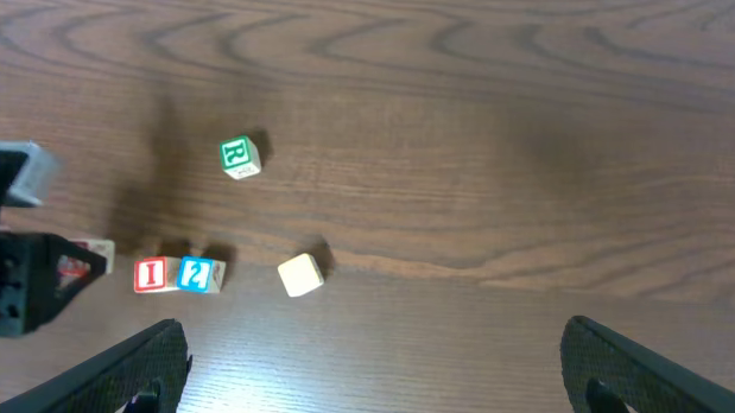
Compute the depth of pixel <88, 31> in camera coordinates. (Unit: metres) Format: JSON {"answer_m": 0.453}
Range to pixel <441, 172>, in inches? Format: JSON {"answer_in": 15.5}
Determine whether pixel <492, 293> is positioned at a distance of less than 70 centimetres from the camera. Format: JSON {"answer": true}
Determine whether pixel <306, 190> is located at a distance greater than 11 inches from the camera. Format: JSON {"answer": true}
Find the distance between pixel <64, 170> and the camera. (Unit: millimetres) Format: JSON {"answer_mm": 416}
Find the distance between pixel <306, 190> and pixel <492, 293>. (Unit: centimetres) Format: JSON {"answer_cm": 20.8}
